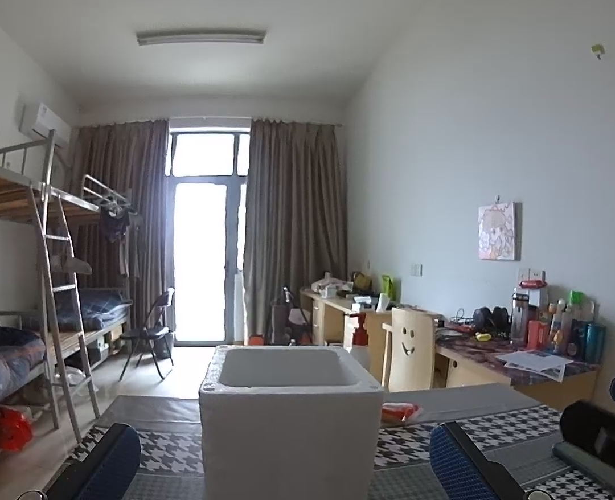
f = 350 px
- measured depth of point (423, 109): 2.43 m.
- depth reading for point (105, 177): 3.54 m.
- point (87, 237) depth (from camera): 3.46 m.
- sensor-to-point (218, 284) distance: 3.94 m.
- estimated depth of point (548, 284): 1.30 m.
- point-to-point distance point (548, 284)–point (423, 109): 1.65 m.
